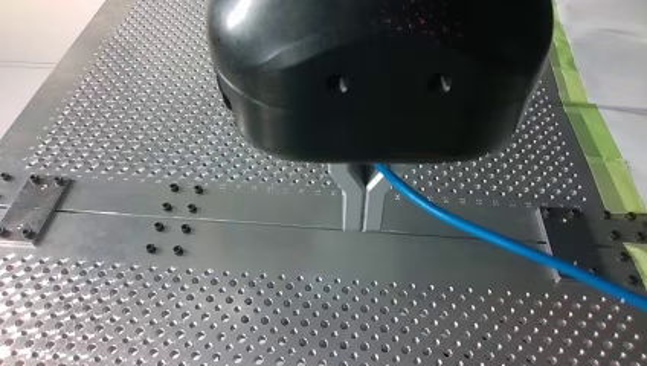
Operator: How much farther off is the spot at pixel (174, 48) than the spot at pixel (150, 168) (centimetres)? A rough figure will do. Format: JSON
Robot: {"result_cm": 18}
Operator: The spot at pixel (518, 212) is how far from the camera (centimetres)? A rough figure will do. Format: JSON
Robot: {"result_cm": 56}
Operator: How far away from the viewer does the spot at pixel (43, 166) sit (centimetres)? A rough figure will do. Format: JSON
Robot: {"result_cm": 59}
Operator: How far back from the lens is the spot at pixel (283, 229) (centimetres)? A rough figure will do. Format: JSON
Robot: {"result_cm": 54}
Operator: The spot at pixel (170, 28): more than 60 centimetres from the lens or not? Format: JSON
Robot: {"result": true}
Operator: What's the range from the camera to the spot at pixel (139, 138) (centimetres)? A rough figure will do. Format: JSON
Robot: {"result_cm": 63}
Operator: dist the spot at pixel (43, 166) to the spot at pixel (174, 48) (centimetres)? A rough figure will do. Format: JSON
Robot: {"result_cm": 30}
